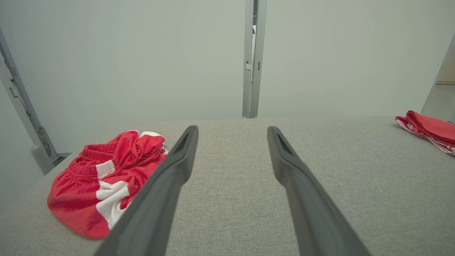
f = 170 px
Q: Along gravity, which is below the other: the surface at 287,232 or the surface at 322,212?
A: surface at 287,232
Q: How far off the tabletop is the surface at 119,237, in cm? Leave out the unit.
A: 17.9
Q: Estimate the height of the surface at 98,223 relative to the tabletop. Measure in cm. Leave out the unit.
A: 1.5
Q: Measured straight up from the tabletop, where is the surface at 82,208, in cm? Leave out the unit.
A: 2.7
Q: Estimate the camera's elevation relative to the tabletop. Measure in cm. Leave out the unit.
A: 23.1
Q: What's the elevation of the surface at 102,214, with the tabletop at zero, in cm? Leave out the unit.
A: 2.4
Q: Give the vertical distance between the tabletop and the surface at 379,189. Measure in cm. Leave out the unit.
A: 0.0
